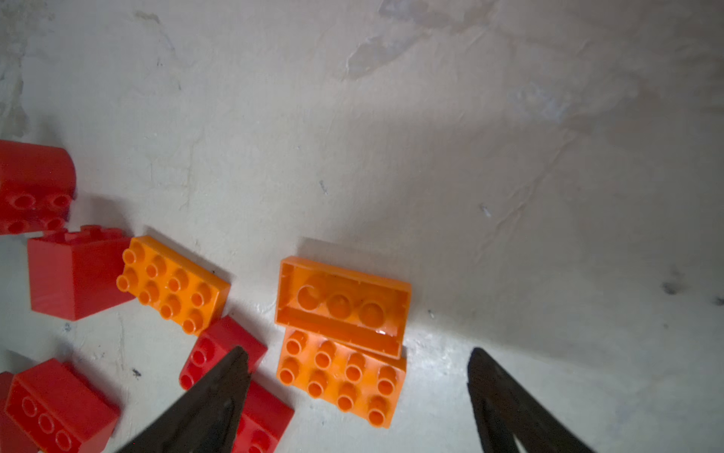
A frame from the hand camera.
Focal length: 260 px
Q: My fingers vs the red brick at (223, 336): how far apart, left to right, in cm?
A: 7.1 cm left
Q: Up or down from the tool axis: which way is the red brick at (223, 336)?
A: down
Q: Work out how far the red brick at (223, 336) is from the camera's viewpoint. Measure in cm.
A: approx. 13.8 cm
